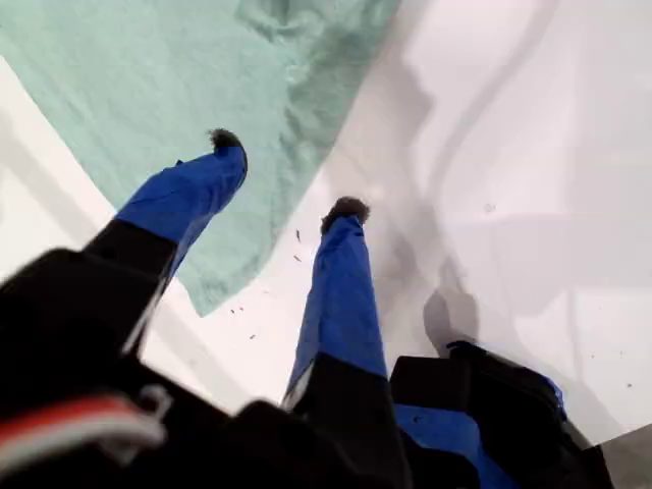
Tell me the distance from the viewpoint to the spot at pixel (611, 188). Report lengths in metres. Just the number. 0.248
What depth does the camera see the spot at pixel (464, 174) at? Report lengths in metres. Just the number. 0.273
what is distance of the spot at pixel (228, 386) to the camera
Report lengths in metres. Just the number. 0.382
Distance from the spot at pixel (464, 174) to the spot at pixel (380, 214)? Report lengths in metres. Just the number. 0.054
